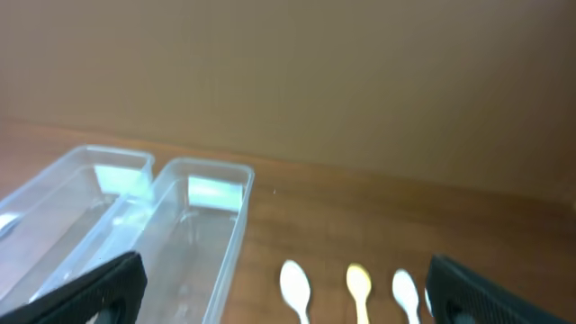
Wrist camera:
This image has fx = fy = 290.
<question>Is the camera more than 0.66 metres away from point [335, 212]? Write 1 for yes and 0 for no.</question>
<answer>0</answer>
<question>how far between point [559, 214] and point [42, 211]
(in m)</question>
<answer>0.883 metres.</answer>
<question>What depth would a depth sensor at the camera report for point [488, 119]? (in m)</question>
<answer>0.518 metres.</answer>
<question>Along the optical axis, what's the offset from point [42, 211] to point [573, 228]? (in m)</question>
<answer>0.146 metres.</answer>
